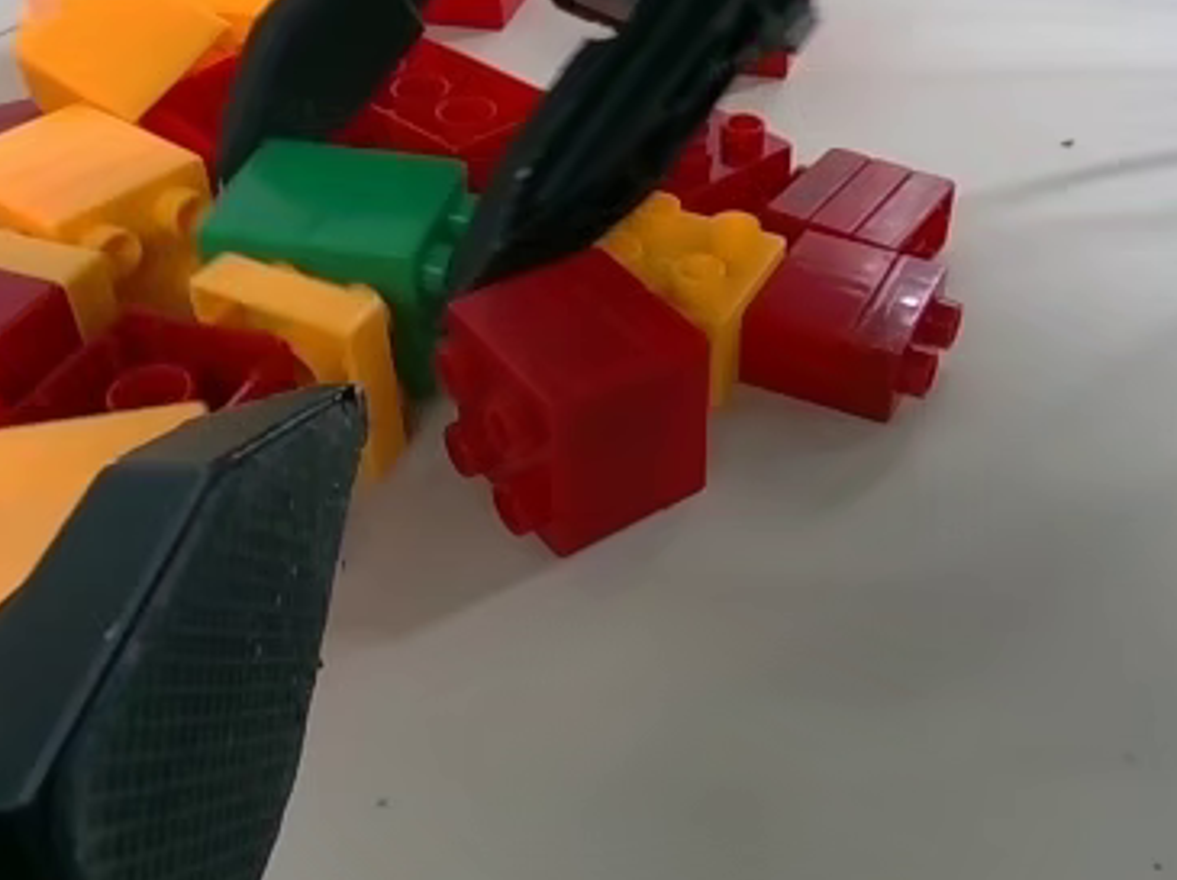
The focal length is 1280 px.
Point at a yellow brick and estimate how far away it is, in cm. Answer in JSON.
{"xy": [336, 323], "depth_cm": 20.0}
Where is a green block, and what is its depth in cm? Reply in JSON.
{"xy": [359, 217], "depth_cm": 21.4}
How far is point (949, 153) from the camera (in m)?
0.307
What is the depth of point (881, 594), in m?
0.198
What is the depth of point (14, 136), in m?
0.236
